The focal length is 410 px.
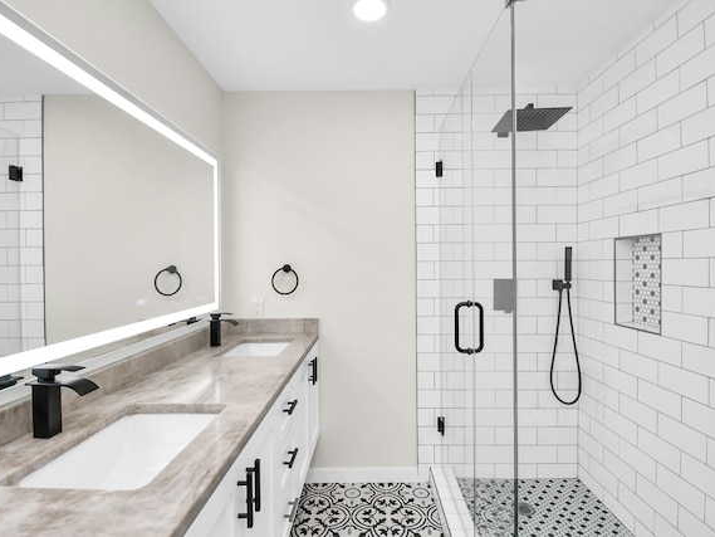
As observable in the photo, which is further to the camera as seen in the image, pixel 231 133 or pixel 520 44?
pixel 231 133

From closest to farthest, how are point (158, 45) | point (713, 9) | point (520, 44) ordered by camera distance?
1. point (713, 9)
2. point (520, 44)
3. point (158, 45)

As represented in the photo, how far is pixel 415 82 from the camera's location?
263 cm

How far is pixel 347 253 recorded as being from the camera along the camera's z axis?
108 inches

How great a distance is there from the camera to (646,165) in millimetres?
1196

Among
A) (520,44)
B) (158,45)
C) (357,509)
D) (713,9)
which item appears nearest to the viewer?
(713,9)

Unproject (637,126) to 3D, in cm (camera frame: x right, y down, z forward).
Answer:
(83, -42, 119)

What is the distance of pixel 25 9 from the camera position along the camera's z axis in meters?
1.19

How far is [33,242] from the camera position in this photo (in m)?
1.24

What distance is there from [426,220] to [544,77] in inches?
59.8

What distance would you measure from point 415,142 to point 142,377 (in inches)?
82.0

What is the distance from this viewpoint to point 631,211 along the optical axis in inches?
47.5

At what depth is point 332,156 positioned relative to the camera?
9.06ft

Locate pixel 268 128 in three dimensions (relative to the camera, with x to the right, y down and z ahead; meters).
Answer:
(-0.60, -0.94, 2.78)

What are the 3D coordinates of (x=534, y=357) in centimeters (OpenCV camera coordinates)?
(57, 29, 130)

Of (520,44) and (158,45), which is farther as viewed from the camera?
(158,45)

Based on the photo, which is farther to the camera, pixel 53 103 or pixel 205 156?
pixel 205 156

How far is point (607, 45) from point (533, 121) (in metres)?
0.27

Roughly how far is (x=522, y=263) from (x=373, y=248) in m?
1.51

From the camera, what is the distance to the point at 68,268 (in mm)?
1365

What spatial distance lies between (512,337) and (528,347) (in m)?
0.06

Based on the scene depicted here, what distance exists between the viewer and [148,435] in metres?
1.34

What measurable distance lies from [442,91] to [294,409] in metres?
2.19
